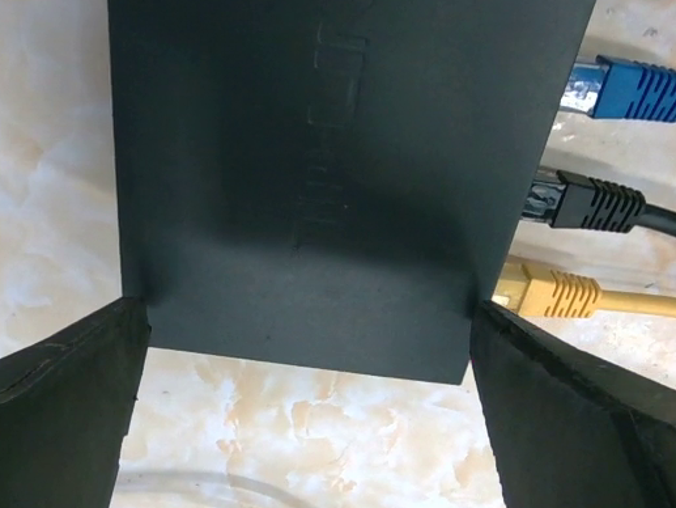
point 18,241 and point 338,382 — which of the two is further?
point 338,382

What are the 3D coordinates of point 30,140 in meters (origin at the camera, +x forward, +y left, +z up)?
(0.155, 0.088, 0.032)

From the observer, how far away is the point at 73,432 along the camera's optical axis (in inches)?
4.02

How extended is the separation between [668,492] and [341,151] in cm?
8.8

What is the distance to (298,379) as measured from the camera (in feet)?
0.663

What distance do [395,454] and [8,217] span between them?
162 millimetres

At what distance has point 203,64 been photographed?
0.119 meters

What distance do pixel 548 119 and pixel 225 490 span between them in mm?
192

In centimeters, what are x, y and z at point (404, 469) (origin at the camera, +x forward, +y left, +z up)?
(22.6, -2.6, -8.5)

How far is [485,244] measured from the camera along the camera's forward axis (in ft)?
0.467

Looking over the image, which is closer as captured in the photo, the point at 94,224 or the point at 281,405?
the point at 94,224

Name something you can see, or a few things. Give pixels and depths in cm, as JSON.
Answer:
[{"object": "black switch", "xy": [317, 125], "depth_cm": 12.6}]

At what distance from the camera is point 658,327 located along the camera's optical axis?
189mm

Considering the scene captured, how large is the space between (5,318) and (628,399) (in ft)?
0.616

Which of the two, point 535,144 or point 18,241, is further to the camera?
point 18,241

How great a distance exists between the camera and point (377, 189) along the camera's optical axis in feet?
0.441

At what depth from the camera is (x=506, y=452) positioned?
4.92 inches

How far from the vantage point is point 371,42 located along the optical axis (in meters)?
0.117
